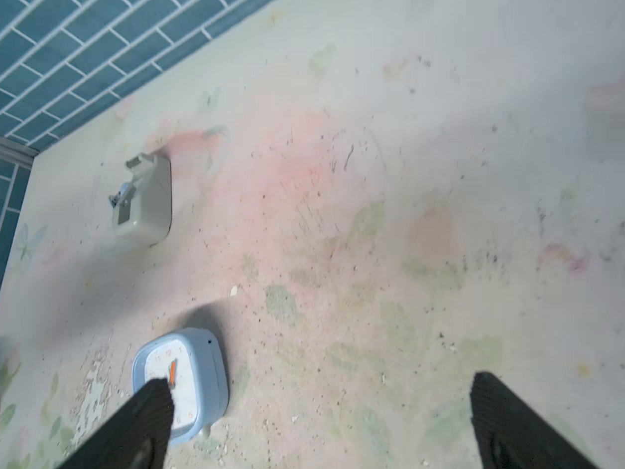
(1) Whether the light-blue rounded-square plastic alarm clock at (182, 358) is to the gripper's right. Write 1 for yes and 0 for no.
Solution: 0
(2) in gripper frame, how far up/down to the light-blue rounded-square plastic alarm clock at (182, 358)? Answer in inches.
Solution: 7.6 in down
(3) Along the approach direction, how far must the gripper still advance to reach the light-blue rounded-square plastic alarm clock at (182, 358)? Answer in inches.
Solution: approx. 6.6 in
